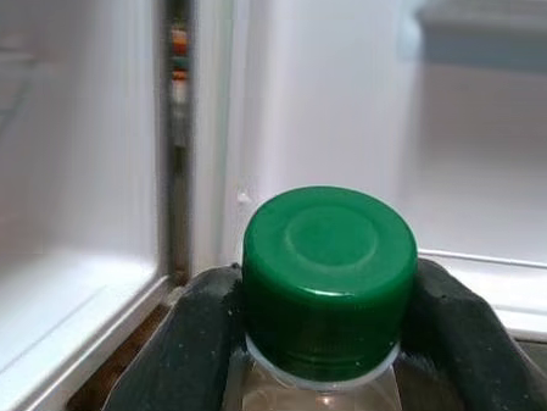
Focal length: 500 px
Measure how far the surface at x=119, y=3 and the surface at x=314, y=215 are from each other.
roughly 38.1 centimeters
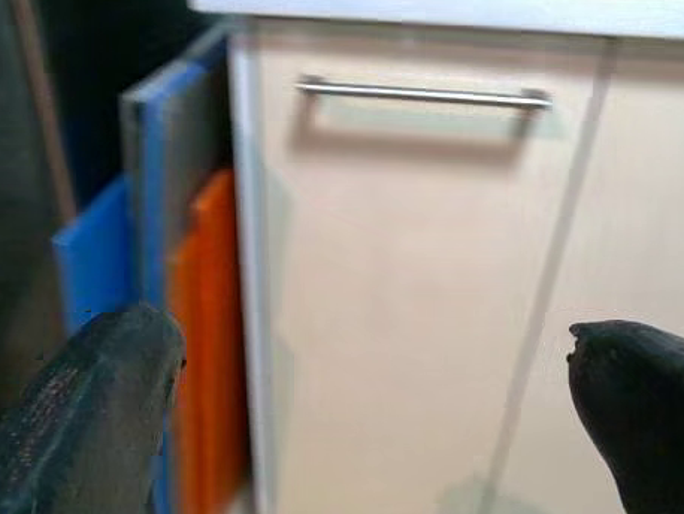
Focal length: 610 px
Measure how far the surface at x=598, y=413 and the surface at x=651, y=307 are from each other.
roughly 55.7 centimeters
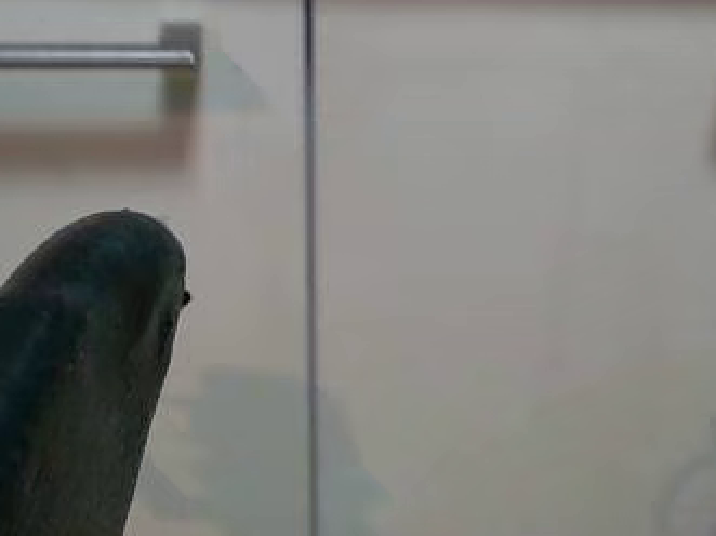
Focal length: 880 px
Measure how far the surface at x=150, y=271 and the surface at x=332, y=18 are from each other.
roughly 28.1 centimeters
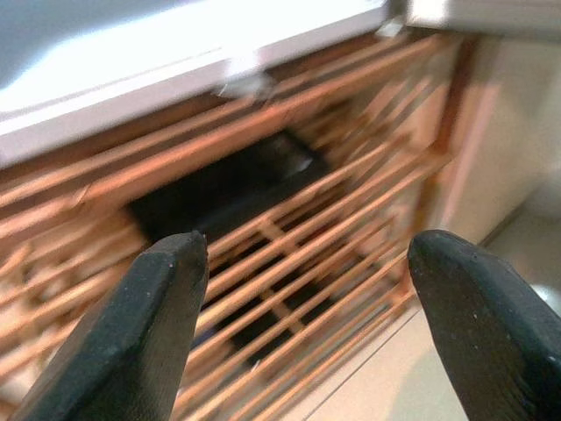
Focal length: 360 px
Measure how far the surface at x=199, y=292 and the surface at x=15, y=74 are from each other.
roughly 21.2 centimeters
